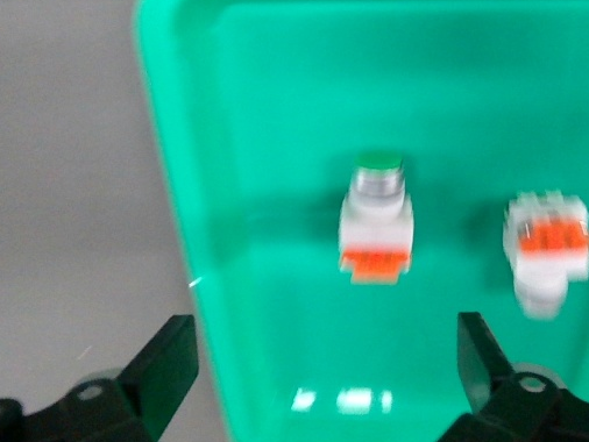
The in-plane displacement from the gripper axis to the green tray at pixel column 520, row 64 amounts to 89mm right and 110mm up.
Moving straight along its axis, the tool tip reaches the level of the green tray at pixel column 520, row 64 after 62mm.
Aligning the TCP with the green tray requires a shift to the right.
